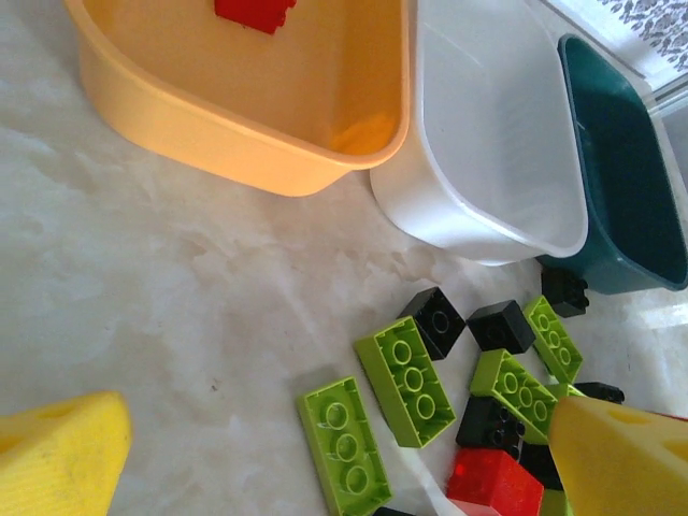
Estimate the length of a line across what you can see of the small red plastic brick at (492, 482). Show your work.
Actual size ≈ 5.0 cm
Opposite edges: (448, 482), (538, 482)
Apparent size = 538 - 448 = 90 px
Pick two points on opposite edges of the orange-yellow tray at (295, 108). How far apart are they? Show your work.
Actual size ≈ 15.6 cm
Opposite edges: (89, 97), (407, 97)
Apparent size = 407 - 89 = 318 px
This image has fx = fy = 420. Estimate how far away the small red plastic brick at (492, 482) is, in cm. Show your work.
Distance from the camera = focal length × actual size / apparent size = 420 × 5.0 / 90 = 23.3 cm
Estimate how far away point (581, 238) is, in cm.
29.4
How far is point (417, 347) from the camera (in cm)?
24.1
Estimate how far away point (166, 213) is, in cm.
20.8
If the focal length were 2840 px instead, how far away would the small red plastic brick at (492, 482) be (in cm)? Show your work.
Distance from the camera = focal length × actual size / apparent size = 2840 × 5.0 / 90 = 157.8 cm
